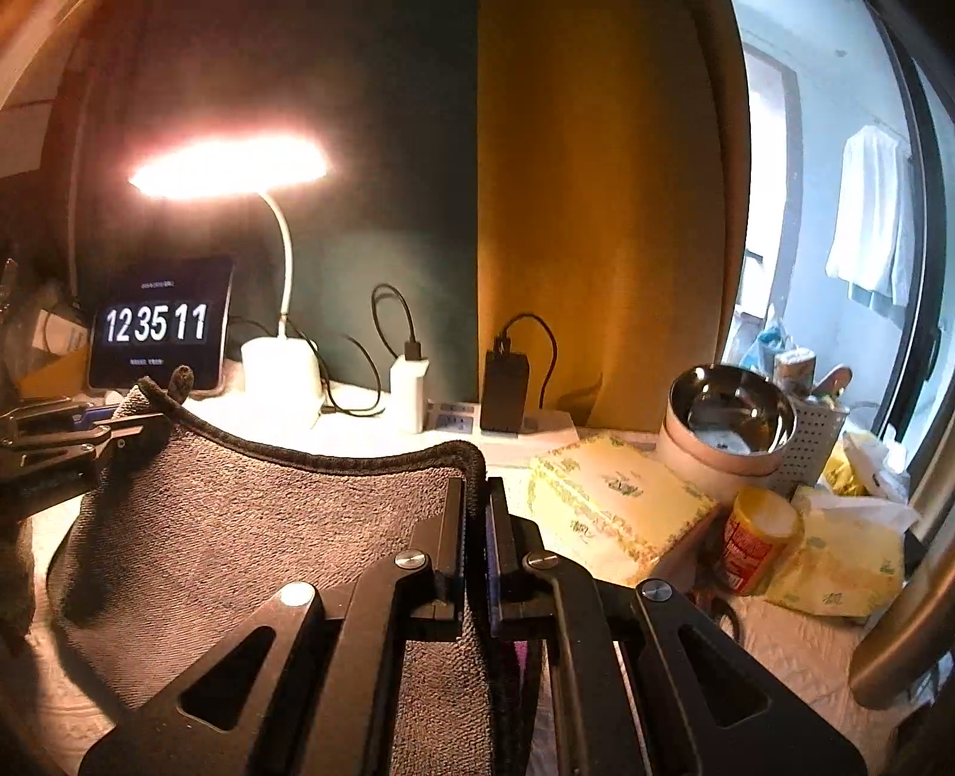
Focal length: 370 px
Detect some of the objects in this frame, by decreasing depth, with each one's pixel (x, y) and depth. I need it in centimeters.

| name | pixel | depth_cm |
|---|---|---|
| white power adapter | [284, 388] | 35.3 |
| white power strip | [542, 431] | 34.8 |
| white desk lamp | [280, 371] | 34.7 |
| black power adapter | [506, 380] | 31.7 |
| white power adapter | [407, 405] | 31.6 |
| metal bowl | [732, 419] | 25.9 |
| yellow tissue pack | [601, 503] | 21.8 |

